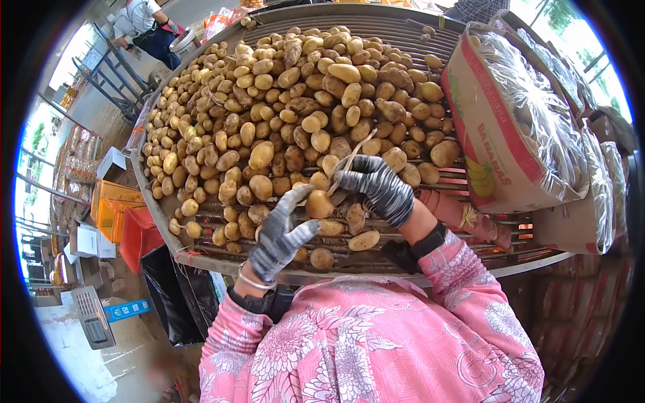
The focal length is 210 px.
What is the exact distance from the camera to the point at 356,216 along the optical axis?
0.431 metres

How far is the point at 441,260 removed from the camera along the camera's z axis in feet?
0.874

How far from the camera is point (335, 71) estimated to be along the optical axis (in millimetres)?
392

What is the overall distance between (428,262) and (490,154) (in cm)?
24.8

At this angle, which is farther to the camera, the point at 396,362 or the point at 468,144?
the point at 468,144

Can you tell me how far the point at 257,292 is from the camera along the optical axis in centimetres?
26.0

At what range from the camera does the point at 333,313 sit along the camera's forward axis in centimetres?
22.8

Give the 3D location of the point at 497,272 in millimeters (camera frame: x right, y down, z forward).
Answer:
(425, 171, 369)

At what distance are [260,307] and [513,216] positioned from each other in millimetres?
699

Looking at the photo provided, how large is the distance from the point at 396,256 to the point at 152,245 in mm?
1034

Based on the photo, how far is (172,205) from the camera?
529 millimetres

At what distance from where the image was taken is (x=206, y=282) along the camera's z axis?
686 mm

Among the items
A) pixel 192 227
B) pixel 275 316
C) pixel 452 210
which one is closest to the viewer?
pixel 275 316

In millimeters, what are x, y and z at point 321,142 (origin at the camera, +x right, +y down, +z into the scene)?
(-16, -132, 425)

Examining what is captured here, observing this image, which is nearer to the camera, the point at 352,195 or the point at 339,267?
the point at 352,195

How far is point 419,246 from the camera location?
0.915 feet

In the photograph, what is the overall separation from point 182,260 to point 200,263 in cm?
6.8

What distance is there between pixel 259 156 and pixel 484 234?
576 millimetres

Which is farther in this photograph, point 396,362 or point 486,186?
point 486,186

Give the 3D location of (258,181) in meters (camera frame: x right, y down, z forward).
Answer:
(-0.156, -0.052, 0.435)

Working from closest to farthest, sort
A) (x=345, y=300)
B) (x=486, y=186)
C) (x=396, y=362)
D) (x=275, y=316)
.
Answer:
(x=396, y=362) → (x=345, y=300) → (x=275, y=316) → (x=486, y=186)

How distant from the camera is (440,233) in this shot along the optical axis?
26.8 centimetres

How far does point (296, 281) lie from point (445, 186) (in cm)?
44.0
